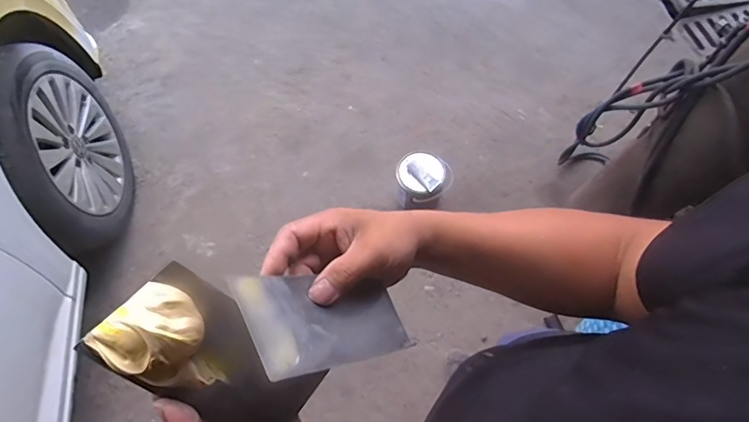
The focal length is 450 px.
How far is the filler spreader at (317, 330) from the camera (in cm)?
32.9
